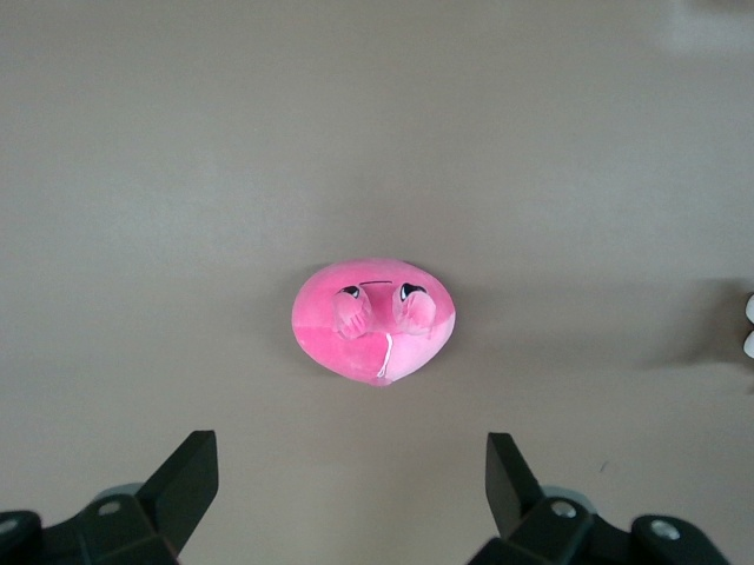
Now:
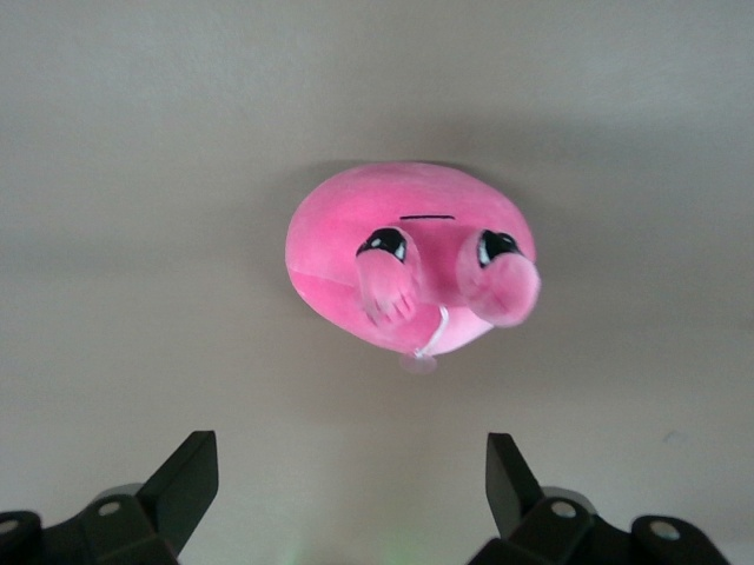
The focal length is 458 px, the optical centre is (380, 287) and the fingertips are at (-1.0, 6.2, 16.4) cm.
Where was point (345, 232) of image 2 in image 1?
[327, 295]
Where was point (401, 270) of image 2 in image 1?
[355, 301]
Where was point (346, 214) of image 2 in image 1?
[328, 285]
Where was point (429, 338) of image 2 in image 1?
[383, 360]
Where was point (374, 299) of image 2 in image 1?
[340, 318]
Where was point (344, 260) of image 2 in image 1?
[327, 311]
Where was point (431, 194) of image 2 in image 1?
[378, 270]
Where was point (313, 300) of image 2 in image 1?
[309, 346]
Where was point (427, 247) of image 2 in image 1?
[375, 298]
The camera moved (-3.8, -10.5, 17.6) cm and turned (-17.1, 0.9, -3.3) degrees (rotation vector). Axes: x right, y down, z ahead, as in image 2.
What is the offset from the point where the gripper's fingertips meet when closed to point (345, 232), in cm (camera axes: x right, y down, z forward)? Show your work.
Match in image 1: (327, 295)
Lens distortion: small
With the camera's turn undone = (327, 295) rotated by (17.1, -0.9, 3.3) degrees = (321, 151)
Parallax in y = 151 − 232 = -81 px
Pixels from centre = 151 − 287 = -136 px
Depth = (focal length × move down − pixels from centre × move ahead) / parallax = (458 × (-10.5) − (-136) × 17.6) / (-81) = (-4809 − (-2393.6)) / (-81) = -2415.4 / (-81) = 29.8 cm
Right of the camera = (x − centre x) × depth / focal length = (345 − 380) × 29.8 / 458 = -2.3 cm
Down from the camera = (y − centre y) × depth / focal length = (232 − 287) × 29.8 / 458 = -3.6 cm
Offset = (right, down, depth) − fingertips = (-2.3, -3.6, 29.8) − (-1.0, 6.2, 16.4) = (-1.3, -9.8, 13.4) cm
Would the fingertips close on that exact spot? no
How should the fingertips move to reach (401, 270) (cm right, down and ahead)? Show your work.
Match in image 1: (355, 301)
Lens distortion: small
With the camera's turn undone = (355, 301) rotated by (17.1, -0.9, 3.3) degrees = (350, 160)
Parallax in y = 160 − 270 = -110 px
Pixels from centre = 160 − 287 = -127 px
Depth = (focal length × move down − pixels from centre × move ahead) / parallax = (458 × (-10.5) − (-127) × 17.6) / (-110) = (-4809 − (-2235.2)) / (-110) = -2573.8 / (-110) = 23.4 cm
Right of the camera = (x − centre x) × depth / focal length = (401 − 380) × 23.4 / 458 = 1.1 cm
Down from the camera = (y − centre y) × depth / focal length = (270 − 287) × 23.4 / 458 = -0.9 cm
Offset = (right, down, depth) − fingertips = (1.1, -0.9, 23.4) − (-1.0, 6.2, 16.4) = (2.1, -7.1, 7.0) cm
Would the fingertips close on that exact spot? no
